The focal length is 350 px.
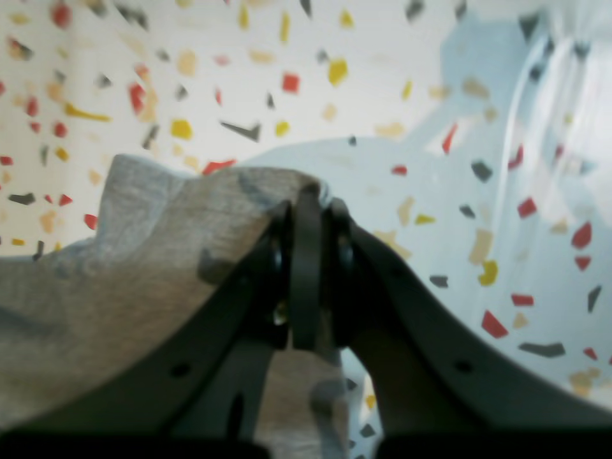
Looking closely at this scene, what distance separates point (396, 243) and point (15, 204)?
0.21 m

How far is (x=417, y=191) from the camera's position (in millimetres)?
170

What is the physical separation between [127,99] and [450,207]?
174mm

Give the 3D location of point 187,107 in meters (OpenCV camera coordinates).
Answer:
(-0.061, -0.063, 0.181)

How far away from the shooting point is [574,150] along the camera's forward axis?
15.4cm

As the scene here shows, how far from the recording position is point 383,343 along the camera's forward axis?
75mm

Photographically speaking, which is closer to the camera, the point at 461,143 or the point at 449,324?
the point at 449,324

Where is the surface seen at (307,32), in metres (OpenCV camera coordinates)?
(0.001, -0.095, 0.168)

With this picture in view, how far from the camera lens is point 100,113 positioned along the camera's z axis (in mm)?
188

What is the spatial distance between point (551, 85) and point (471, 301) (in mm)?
106

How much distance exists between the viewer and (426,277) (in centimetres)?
17.4

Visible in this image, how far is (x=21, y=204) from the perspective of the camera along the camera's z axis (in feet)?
0.66

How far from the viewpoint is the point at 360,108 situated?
0.556 ft

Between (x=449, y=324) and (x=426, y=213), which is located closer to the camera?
(x=449, y=324)

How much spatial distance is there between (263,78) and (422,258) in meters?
0.12

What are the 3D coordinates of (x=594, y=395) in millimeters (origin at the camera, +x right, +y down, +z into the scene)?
(143, 82, 166)

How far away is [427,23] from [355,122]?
0.180 feet

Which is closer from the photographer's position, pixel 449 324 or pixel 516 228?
pixel 449 324

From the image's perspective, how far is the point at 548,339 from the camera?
167mm

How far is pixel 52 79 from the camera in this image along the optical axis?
18.9 centimetres

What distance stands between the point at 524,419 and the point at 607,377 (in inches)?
6.87
